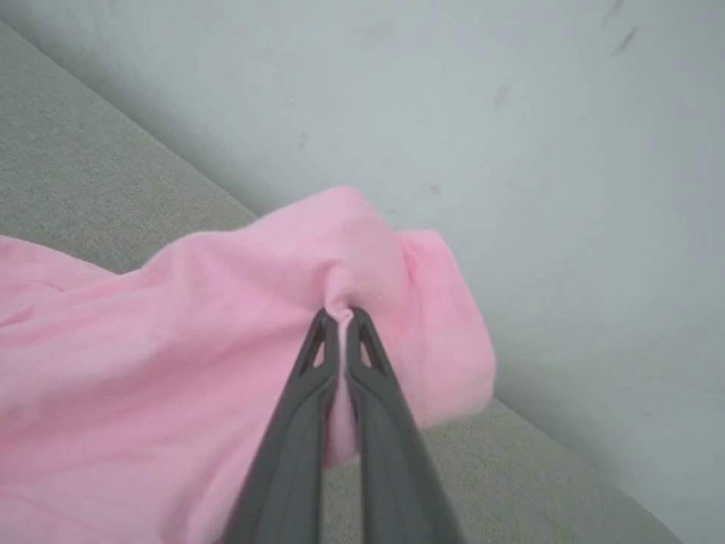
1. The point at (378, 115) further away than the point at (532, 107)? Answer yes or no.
Yes
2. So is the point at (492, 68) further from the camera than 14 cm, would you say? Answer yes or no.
Yes
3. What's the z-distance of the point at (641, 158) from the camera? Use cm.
23.5 cm
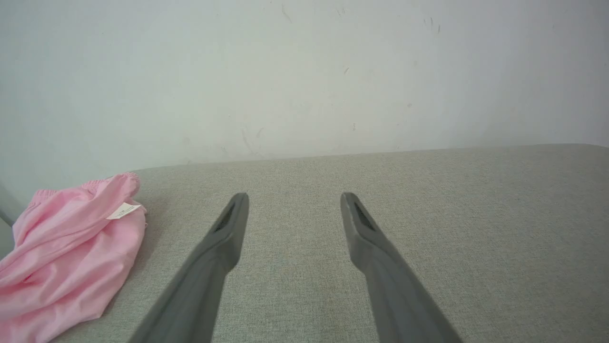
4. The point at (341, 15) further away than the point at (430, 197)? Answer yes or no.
Yes
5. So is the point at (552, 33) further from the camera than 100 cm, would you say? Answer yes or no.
No
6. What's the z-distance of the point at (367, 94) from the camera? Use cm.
51.9 cm
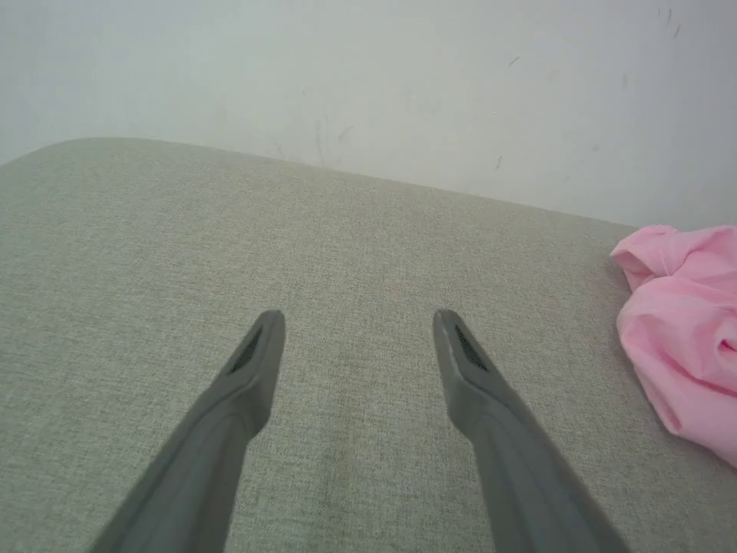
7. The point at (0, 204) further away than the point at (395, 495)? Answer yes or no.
Yes
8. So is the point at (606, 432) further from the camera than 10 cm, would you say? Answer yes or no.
Yes
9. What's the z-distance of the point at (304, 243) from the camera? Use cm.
28.0 cm
